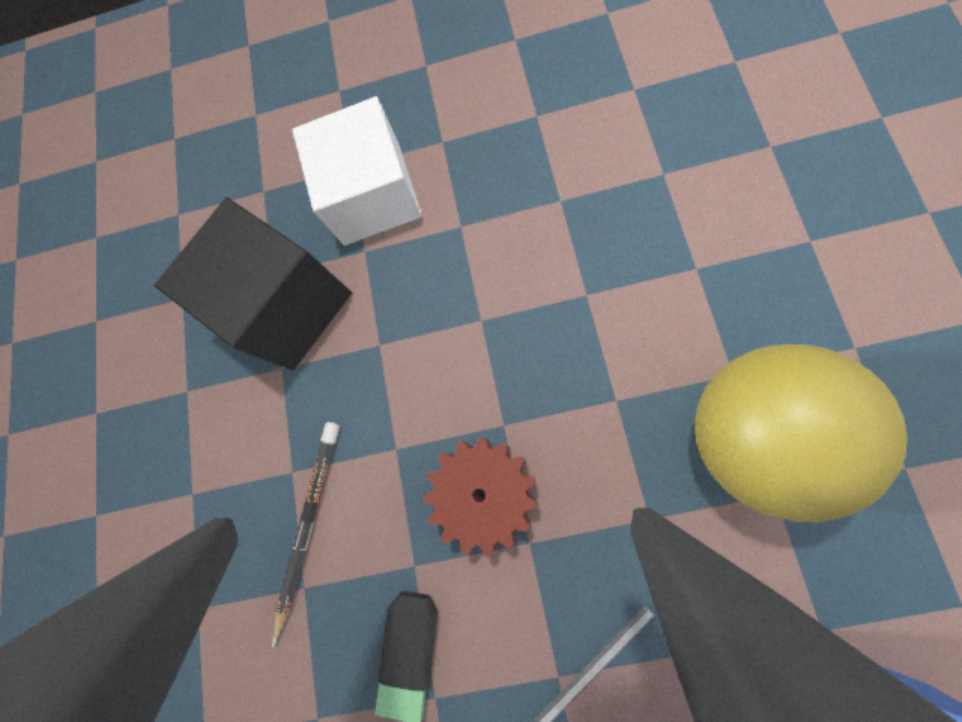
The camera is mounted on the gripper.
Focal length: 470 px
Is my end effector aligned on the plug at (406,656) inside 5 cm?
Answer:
no
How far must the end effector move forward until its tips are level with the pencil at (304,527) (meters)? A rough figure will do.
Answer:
0.09 m
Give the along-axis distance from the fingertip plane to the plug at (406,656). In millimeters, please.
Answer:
49 mm
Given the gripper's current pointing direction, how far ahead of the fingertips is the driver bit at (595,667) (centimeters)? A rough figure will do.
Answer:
4 cm
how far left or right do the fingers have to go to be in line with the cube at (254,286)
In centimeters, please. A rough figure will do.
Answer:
left by 9 cm
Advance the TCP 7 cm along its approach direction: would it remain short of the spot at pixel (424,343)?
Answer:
yes
